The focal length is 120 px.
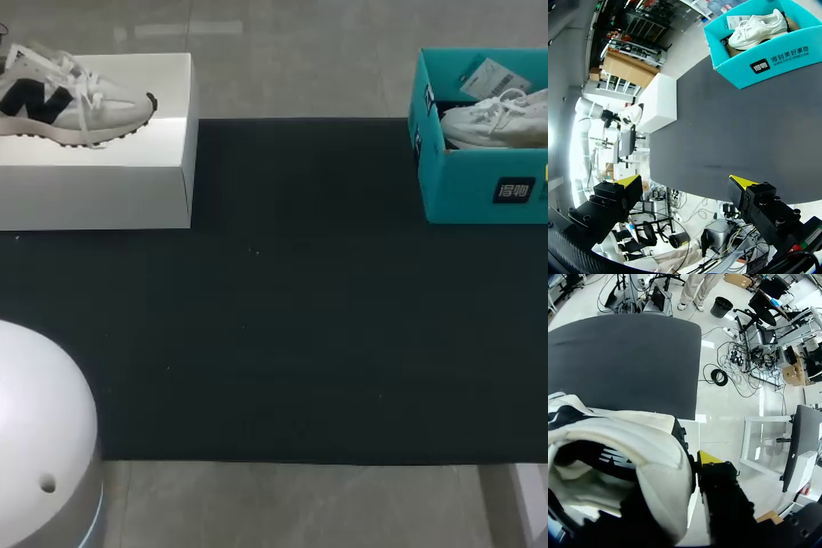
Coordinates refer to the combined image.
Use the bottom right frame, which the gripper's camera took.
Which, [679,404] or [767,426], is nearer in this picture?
[679,404]

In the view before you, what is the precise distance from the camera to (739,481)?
4.172 feet

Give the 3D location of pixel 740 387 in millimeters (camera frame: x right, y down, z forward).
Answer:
(663, -281, 1308)

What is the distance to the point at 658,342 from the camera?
0.356 m

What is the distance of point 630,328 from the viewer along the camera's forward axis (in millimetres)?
334

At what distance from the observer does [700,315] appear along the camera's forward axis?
126.2 centimetres

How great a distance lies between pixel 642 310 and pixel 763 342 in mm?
1416

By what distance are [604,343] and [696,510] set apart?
5.417 ft

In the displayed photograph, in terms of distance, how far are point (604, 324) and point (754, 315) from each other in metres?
2.099

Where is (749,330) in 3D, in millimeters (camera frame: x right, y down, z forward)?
(904, -1124, 1217)

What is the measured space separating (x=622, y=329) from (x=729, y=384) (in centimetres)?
120.5

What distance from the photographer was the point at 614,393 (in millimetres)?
318

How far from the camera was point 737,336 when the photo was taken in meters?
1.336

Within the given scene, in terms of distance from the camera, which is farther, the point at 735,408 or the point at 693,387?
the point at 735,408

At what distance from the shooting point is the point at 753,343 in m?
1.169

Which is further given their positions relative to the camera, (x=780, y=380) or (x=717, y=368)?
(x=780, y=380)

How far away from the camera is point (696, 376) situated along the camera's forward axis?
37.9 cm
